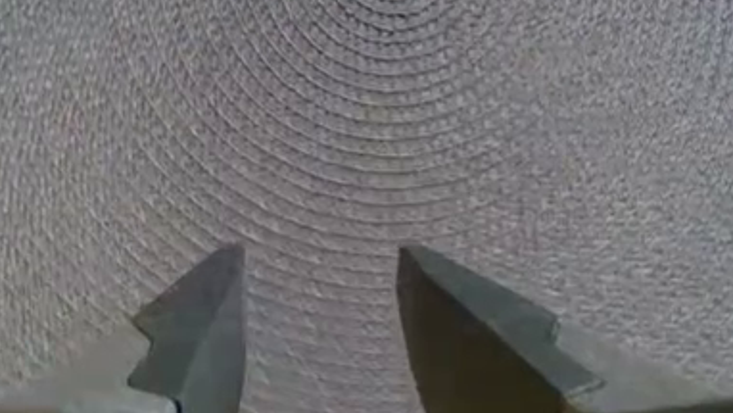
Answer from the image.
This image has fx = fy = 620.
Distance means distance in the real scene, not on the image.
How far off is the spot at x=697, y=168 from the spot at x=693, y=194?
0.9 centimeters
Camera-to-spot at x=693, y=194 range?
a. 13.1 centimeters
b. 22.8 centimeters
b
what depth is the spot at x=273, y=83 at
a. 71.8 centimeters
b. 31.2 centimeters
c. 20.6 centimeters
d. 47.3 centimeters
c
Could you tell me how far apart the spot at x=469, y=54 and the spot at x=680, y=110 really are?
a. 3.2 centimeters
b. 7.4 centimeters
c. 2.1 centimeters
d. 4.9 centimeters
b
